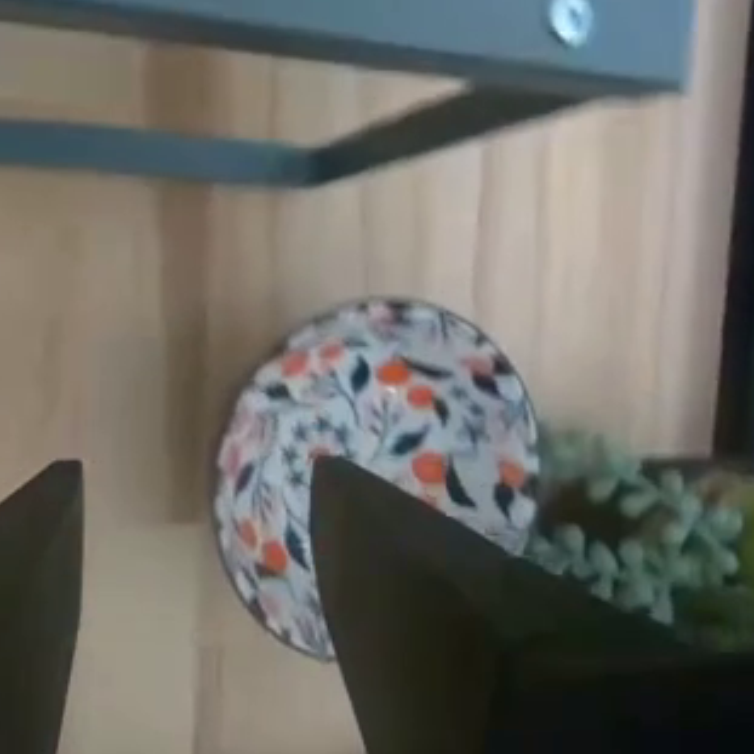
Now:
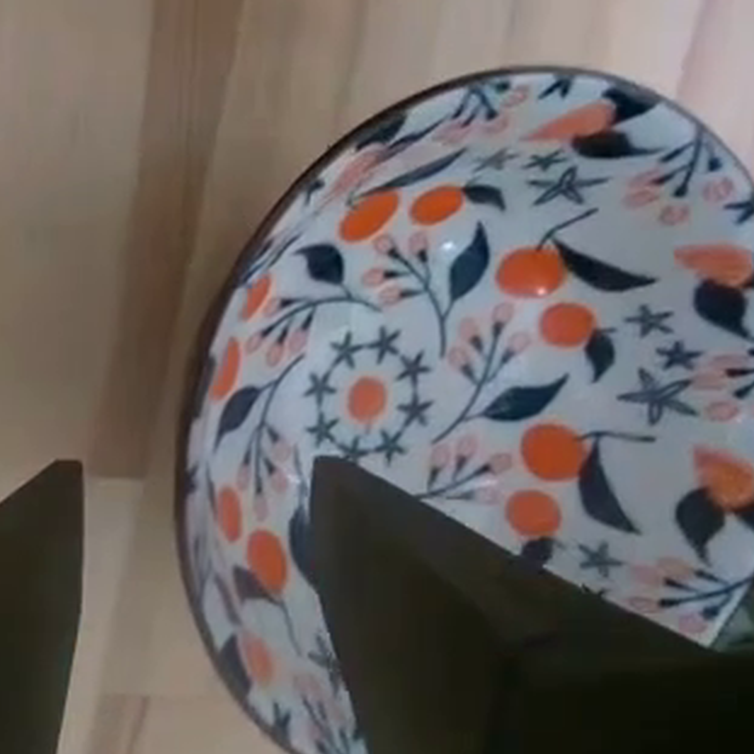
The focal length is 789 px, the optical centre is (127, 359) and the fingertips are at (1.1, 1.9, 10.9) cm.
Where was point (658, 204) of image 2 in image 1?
[439, 340]
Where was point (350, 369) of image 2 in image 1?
[305, 442]
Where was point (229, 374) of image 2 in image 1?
[234, 461]
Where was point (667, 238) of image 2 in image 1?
[451, 353]
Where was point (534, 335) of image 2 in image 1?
[405, 405]
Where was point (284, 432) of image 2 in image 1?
[273, 484]
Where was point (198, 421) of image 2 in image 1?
[219, 497]
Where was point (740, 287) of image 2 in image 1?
[491, 374]
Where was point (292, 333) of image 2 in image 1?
[267, 430]
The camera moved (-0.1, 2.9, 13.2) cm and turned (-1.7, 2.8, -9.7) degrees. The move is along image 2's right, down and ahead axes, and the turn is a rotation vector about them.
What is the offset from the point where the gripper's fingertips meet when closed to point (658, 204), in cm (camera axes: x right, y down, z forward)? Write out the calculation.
Same point in image 1: (439, 340)
Lens distortion: small
Without the rotation = (439, 340) rotated by (1.7, -2.8, 9.7) degrees = (396, 366)
Shift in x = 396 - 658 = -262 px
Pixels from centre = 396 - 127 = 269 px
Depth = (focal length * move right - pixels from centre * move ahead) / shift = (789 * (-0.1) - 269 * 13.2) / (-262) = (-78.9 - 3550.8) / (-262) = -3629.7 / (-262) = 13.9 cm
Right of the camera: about 9.5 cm
Down from the camera: about -2.8 cm
Offset = (right, down, depth) - fingertips = (9.5, -2.8, 13.9) - (1.1, 1.9, 10.9) = (8.4, -4.7, 3.0) cm
Would the fingertips close on that exact spot? no
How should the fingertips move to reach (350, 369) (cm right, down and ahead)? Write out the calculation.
Same point in image 1: (305, 442)
Lens distortion: small
Without the rotation = (305, 442) rotated by (1.7, -2.8, 9.7) degrees = (250, 443)
Shift in x = 250 - 350 = -100 px
Pixels from centre = 250 - 127 = 123 px
Depth = (focal length * move right - pixels from centre * move ahead) / shift = (789 * (-0.1) - 123 * 13.2) / (-100) = (-78.9 - 1623.6) / (-100) = -1702.5 / (-100) = 17.0 cm
Right of the camera = (x - centre x) * depth / focal length = (350 - 127) * 17.0 / 789 = 4.8 cm
Down from the camera = (y - centre y) * depth / focal length = (369 - 359) * 17.0 / 789 = 0.2 cm
Offset = (right, down, depth) - fingertips = (4.8, 0.2, 17.0) - (1.1, 1.9, 10.9) = (3.7, -1.7, 6.1) cm
Would the fingertips close on that exact spot? no
